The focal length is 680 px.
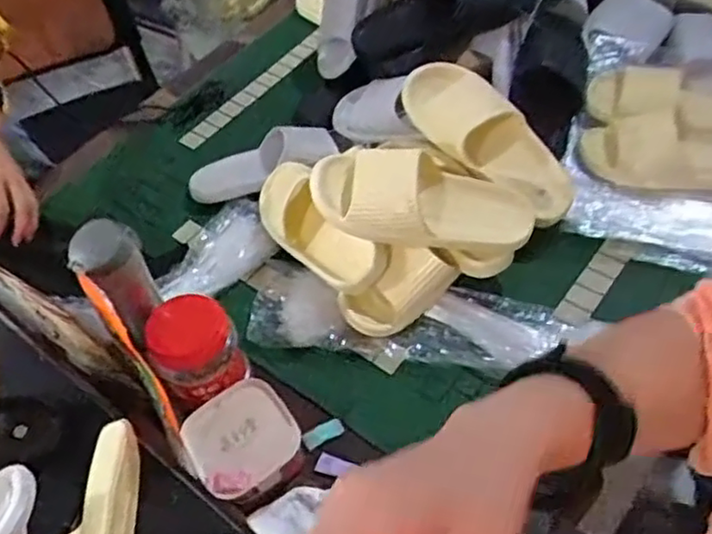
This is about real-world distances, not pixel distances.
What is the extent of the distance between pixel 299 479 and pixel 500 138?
492mm

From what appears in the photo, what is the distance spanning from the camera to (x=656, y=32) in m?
1.034

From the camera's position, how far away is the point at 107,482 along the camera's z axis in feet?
1.843

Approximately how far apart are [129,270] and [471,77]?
490mm

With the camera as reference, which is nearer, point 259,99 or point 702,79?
point 702,79

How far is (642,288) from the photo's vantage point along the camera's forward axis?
84.0 cm

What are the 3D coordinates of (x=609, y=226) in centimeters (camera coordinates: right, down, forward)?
(33.1, -5.2, 88.7)

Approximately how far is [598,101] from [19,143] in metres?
0.880

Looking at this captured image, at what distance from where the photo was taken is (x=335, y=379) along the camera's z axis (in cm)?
80.6

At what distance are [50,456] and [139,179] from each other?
55.2 centimetres

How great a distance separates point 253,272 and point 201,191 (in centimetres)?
17.8

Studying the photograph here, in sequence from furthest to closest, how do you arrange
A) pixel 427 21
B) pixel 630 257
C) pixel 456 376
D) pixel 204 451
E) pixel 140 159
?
pixel 140 159 > pixel 427 21 > pixel 630 257 > pixel 456 376 > pixel 204 451

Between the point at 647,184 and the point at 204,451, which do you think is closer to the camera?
the point at 204,451

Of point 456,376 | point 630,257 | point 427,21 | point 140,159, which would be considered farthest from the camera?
point 140,159

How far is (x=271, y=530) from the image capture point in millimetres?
717

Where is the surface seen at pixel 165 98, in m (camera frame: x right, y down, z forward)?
(-0.330, -0.293, 1.182)

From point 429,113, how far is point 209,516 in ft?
1.878

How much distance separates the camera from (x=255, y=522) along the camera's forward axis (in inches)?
28.29

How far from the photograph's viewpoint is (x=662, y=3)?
104.1 cm

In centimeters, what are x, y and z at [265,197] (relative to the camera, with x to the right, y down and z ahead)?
(-12.6, -9.6, 94.1)

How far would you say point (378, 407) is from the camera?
78.3 cm

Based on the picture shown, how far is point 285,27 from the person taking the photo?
123.8 cm
